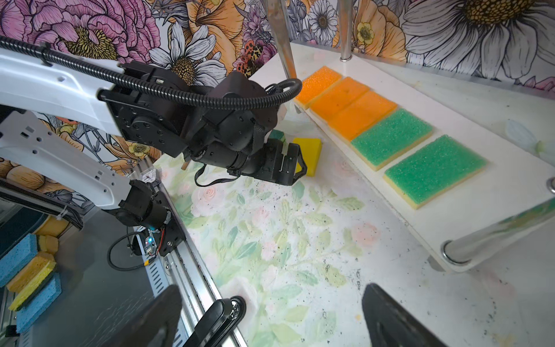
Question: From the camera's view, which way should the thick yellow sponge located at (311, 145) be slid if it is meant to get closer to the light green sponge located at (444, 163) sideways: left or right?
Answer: Right

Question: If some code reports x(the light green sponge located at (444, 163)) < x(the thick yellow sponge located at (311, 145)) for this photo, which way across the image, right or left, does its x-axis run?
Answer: Left

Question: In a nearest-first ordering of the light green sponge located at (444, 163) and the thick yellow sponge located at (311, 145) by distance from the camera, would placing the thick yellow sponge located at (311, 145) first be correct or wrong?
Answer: Wrong

